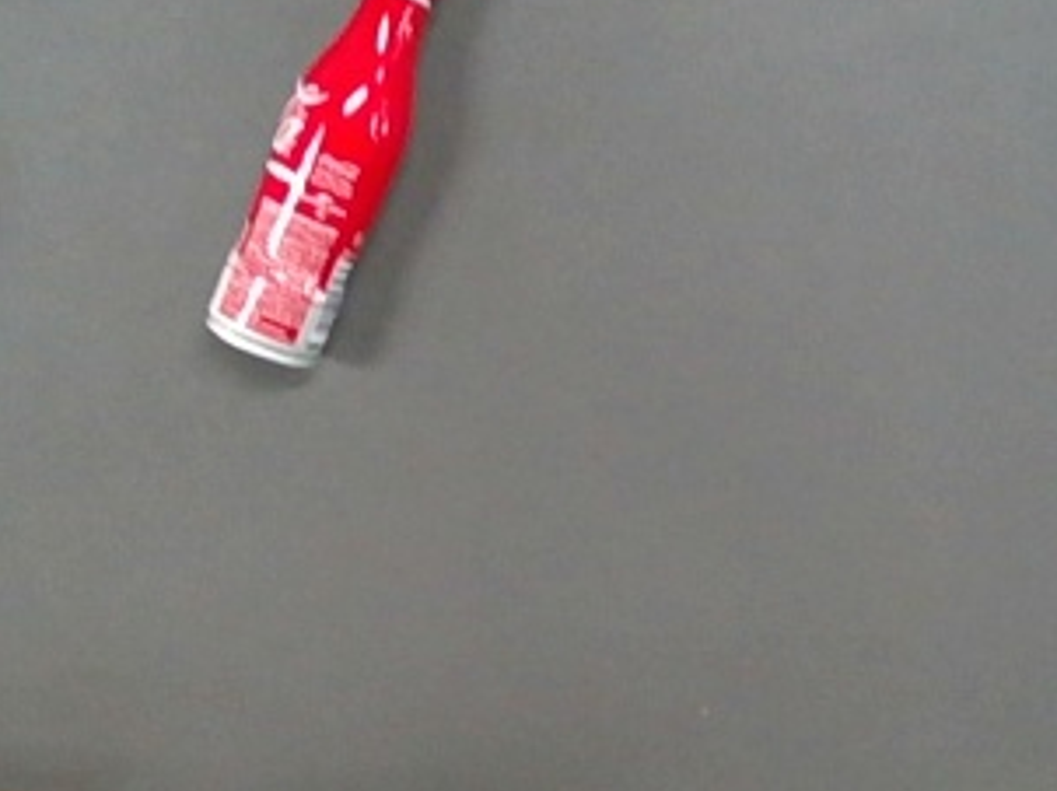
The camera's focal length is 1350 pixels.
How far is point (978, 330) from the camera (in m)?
0.634
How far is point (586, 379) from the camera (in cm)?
64.0
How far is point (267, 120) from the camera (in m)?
0.614
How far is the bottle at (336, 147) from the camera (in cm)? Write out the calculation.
Actual size ≈ 5.2 cm
Edge pixels: (278, 124), (395, 171)
Size in pixels = √((395 − 278)² + (171 − 124)²) = 126 px
Distance from the camera = focal length × actual size ÷ size in pixels = 1350 × 5.2 ÷ 126 = 55.7 cm
